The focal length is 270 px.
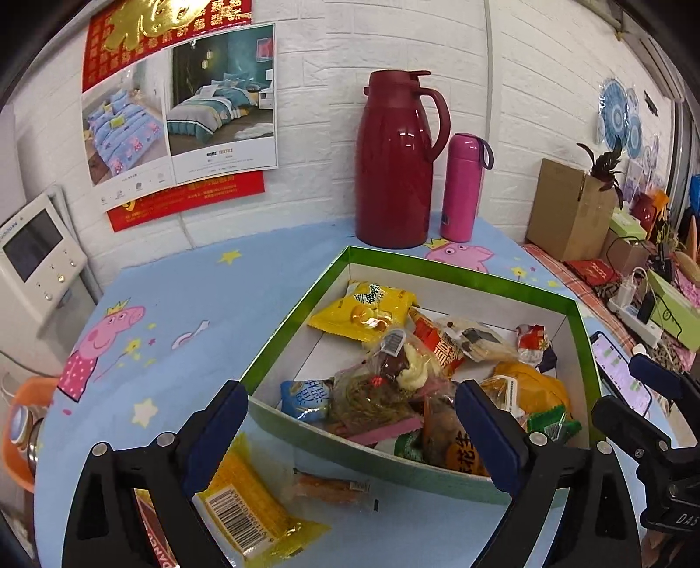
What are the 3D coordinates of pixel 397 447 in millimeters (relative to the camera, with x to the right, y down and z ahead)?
(32, 96, 165)

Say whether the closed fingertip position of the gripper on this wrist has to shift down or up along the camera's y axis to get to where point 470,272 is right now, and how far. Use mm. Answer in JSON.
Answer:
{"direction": "up", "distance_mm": 71}

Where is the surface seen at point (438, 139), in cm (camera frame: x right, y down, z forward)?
(12.6, -24.0, 31.8)

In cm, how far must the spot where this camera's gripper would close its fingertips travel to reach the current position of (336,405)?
7.2

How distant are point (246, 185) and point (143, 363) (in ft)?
1.127

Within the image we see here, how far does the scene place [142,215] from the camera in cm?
39.8

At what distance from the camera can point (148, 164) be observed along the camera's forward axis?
331 millimetres

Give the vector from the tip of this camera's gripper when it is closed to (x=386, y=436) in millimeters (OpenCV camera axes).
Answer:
(25, 55, 40)

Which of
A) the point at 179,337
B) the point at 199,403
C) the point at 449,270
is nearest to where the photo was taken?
the point at 199,403

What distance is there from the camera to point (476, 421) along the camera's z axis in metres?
0.087

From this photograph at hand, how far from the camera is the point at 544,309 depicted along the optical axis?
0.248 metres

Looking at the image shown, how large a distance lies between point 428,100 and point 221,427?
577mm

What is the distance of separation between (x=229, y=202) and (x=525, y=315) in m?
0.515

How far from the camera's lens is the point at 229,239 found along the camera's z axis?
0.497 metres

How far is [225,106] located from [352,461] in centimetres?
50.8

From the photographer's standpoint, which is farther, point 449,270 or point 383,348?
point 449,270

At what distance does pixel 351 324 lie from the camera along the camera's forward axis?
0.248 meters

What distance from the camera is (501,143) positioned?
0.466 metres

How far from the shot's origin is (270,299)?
1.145 ft

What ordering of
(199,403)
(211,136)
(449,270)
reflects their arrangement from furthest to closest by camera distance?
(211,136) > (449,270) > (199,403)

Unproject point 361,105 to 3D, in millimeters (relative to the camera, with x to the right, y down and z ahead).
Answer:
(19, -362, 386)

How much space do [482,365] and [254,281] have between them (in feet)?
1.069

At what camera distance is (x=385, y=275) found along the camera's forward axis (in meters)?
0.312

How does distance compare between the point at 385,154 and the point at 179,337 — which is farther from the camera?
the point at 385,154

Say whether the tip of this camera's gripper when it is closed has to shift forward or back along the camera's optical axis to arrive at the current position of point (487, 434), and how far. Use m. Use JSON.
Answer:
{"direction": "back", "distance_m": 0.053}

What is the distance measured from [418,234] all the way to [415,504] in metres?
0.396
